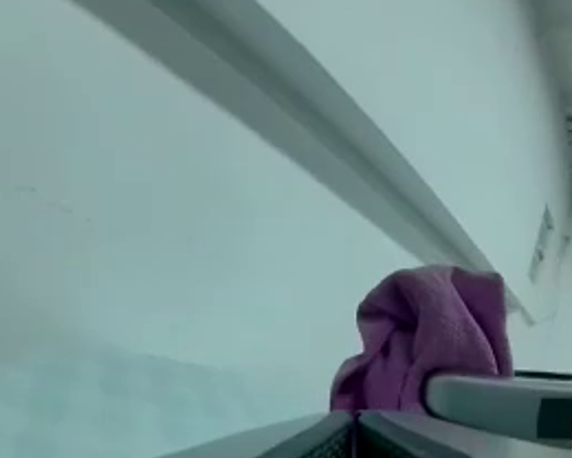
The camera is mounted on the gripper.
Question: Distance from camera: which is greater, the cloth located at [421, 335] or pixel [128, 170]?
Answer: Pixel [128, 170]

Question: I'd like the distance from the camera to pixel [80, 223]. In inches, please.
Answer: Approximately 23.6 inches

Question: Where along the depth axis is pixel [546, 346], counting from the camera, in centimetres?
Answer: Approximately 218.9 centimetres

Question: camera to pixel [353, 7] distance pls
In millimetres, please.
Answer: Approximately 691 millimetres

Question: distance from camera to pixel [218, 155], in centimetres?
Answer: Approximately 73.4 centimetres

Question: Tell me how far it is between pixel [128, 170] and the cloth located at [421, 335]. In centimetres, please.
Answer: Approximately 63.3 centimetres

